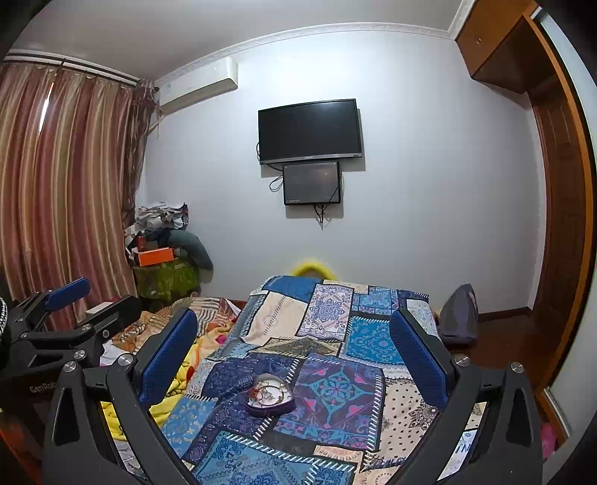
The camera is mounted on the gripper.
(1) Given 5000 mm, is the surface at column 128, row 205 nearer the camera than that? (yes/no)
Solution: yes
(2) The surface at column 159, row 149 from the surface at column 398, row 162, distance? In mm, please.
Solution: Around 2179 mm.
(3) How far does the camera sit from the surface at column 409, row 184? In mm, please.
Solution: Approximately 1405 mm.
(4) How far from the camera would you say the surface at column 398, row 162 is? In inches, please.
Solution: Approximately 55.0 in.
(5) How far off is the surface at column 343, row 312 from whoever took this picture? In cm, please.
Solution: Maybe 84.7 cm.
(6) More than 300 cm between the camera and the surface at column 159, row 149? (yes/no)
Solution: no
